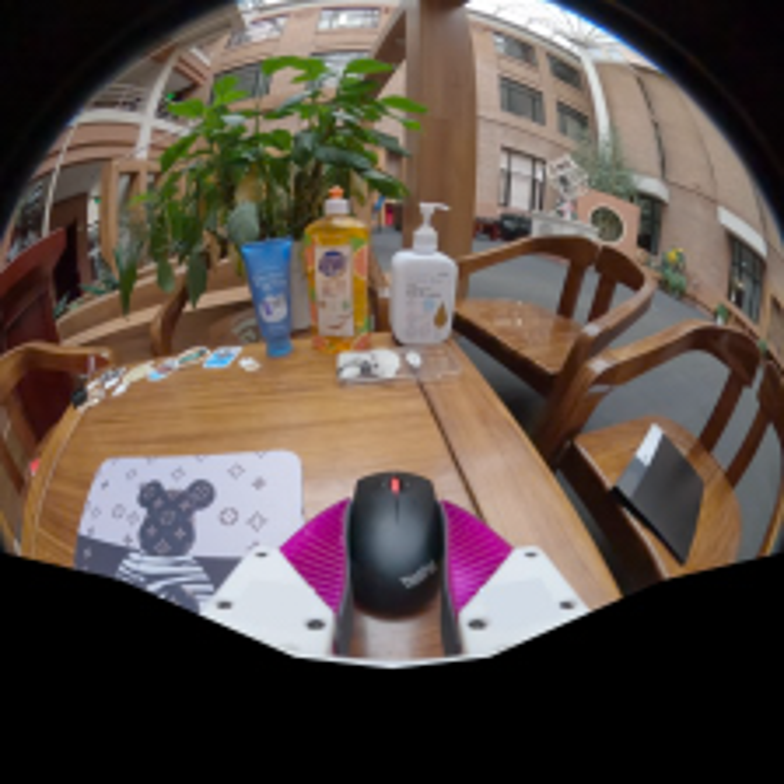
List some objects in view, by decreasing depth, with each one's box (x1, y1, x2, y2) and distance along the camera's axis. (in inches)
wooden chair: [455, 238, 658, 441], 33.0 in
small colorful sticker: [178, 346, 210, 368], 16.4 in
white pump bottle: [388, 203, 458, 346], 16.1 in
clear plastic packet: [336, 343, 462, 385], 15.6 in
small colorful sticker: [147, 360, 178, 382], 14.8 in
blue squeeze tube: [242, 238, 294, 357], 13.5 in
orange dish soap bottle: [304, 186, 371, 354], 13.2 in
bear print mouse pad: [74, 452, 304, 612], 7.1 in

